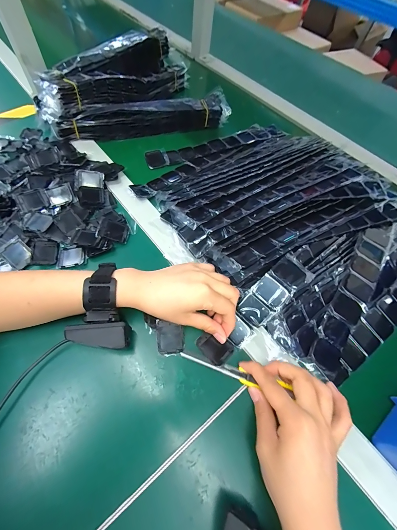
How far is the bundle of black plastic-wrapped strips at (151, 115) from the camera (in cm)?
48.3
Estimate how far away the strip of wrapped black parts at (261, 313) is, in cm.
30.3
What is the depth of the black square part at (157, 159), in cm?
46.2
